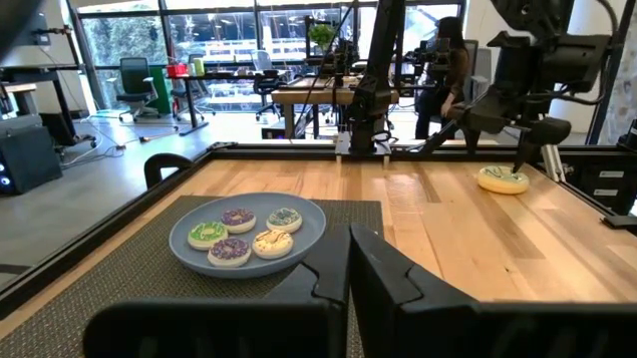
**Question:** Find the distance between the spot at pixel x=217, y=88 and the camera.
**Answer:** 410.5 cm

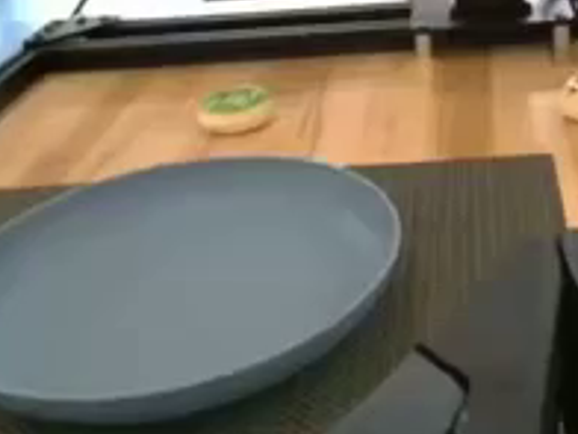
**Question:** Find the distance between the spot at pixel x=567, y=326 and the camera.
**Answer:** 8.4 cm

